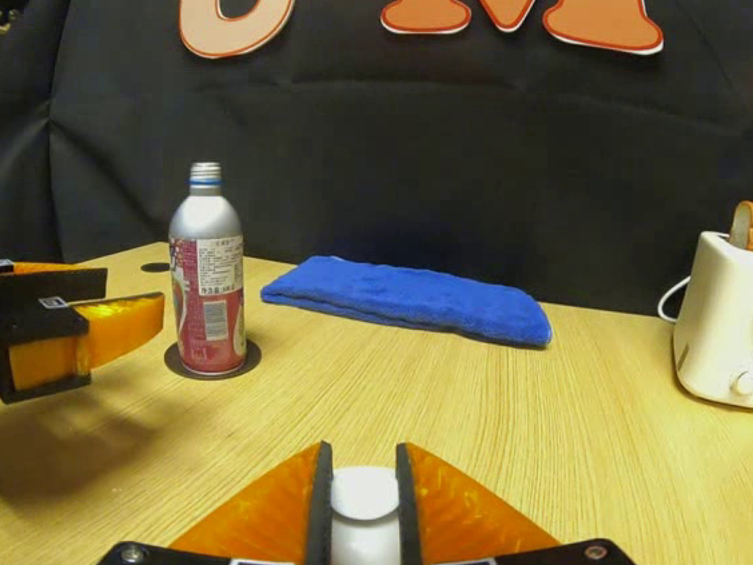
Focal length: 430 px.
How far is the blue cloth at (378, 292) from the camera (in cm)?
59.1
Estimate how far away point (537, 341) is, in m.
0.461
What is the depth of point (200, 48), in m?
0.657
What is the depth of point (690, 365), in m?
0.331
